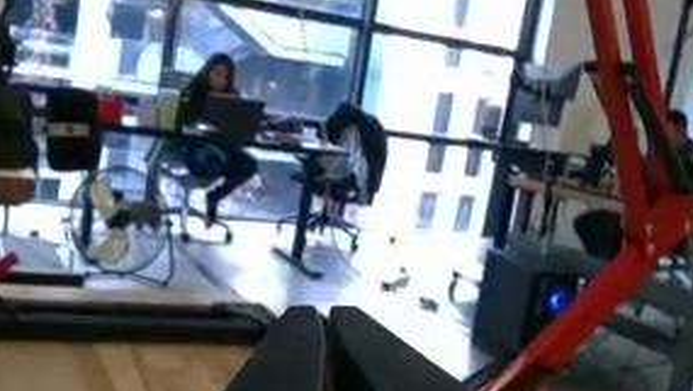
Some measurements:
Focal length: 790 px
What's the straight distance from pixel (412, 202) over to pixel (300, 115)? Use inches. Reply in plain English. As the crow flies, pixel (412, 202) to pixel (300, 115) is 37.6 in.
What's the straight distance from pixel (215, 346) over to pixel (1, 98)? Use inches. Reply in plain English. As the crow flies, pixel (215, 346) to pixel (1, 98) is 13.5 in.
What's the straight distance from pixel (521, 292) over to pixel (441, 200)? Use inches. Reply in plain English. As the crow flies, pixel (521, 292) to pixel (441, 200) is 72.7 in.
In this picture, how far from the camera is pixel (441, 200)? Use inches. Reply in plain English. Pixel (441, 200) is at a depth of 213.3 in.
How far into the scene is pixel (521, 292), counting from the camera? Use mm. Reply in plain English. The camera is separated from pixel (521, 292) by 3623 mm.
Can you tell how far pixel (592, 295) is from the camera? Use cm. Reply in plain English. The depth of pixel (592, 295) is 49.8 cm.
